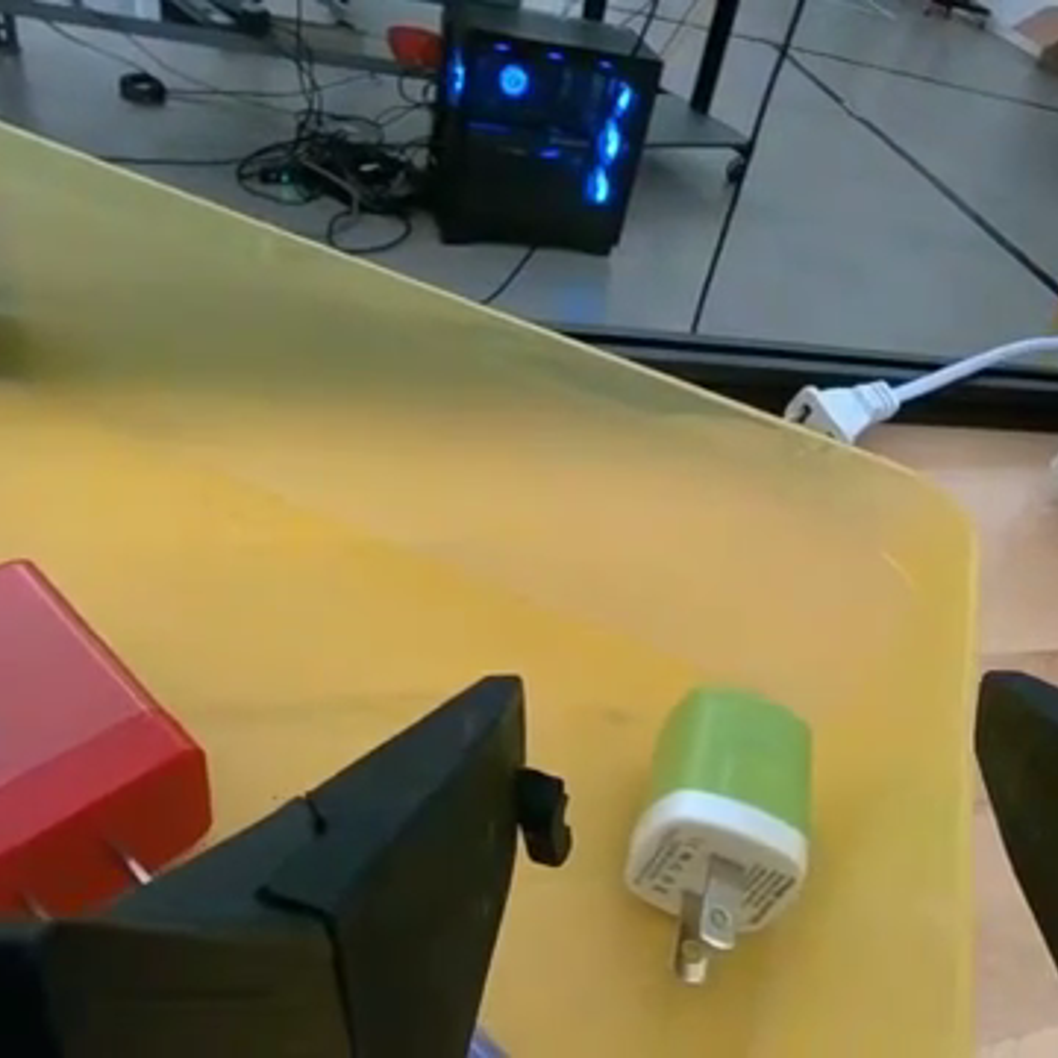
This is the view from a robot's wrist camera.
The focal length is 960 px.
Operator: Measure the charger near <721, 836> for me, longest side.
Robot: Approximately 5.3 centimeters
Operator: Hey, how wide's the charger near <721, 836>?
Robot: Approximately 3.0 centimeters
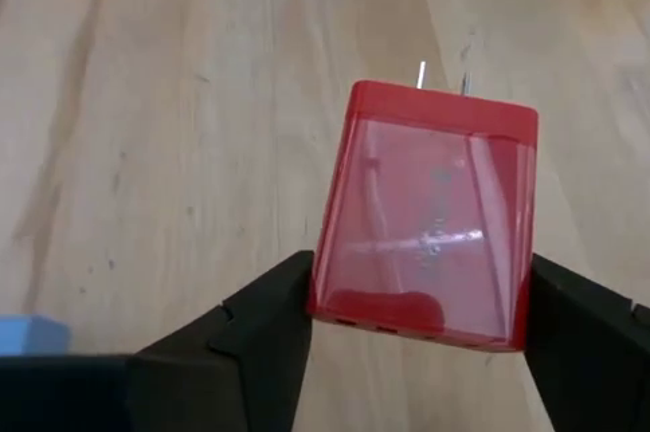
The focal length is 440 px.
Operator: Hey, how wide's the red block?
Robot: Approximately 4.3 centimeters
